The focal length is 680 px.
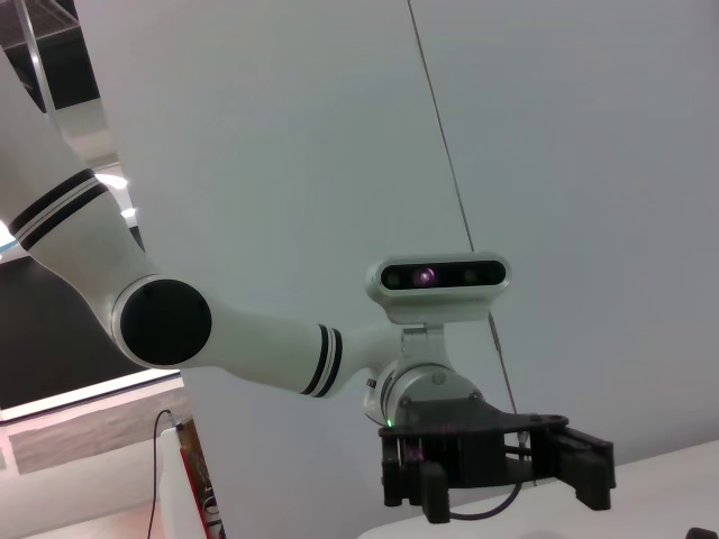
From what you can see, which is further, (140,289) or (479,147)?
(479,147)

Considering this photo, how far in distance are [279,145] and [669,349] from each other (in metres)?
0.564

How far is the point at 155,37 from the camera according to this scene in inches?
34.99

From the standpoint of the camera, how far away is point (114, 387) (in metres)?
3.580

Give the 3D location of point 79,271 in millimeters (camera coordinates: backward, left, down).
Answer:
(-491, 206, 0)

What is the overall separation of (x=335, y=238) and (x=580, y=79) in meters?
0.369

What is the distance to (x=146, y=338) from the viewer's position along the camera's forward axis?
1.610 ft

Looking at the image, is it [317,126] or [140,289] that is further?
[317,126]

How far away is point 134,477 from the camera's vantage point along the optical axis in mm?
3333

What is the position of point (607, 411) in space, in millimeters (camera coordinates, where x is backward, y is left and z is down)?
(-881, -308, 181)

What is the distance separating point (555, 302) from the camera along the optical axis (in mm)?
879

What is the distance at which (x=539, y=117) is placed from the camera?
0.868 metres

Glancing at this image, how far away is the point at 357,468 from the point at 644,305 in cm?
42.3

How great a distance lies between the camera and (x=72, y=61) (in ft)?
12.416

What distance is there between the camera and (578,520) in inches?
27.87

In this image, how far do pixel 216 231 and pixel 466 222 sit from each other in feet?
1.081

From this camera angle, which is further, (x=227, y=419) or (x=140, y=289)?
(x=227, y=419)

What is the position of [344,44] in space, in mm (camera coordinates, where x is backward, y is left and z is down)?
(-874, 29, -291)

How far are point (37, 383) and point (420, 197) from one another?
330.7 centimetres

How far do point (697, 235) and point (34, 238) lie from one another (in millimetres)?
753

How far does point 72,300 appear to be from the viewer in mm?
3526
